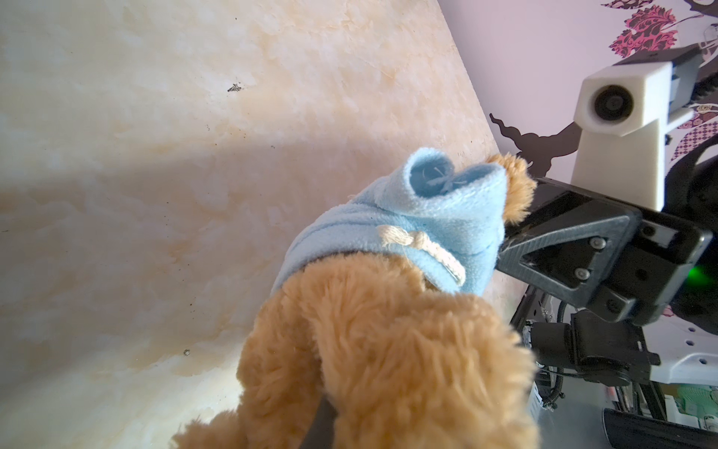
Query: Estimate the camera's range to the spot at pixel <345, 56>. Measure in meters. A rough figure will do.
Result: 0.34 meters
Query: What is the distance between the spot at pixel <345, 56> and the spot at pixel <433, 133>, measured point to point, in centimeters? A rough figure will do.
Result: 19 centimeters
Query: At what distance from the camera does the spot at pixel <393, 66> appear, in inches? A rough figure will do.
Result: 16 inches
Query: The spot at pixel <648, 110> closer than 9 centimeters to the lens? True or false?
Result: False
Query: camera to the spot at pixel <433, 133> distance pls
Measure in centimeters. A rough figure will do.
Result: 44 centimeters
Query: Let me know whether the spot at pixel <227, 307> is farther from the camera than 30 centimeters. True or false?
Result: False
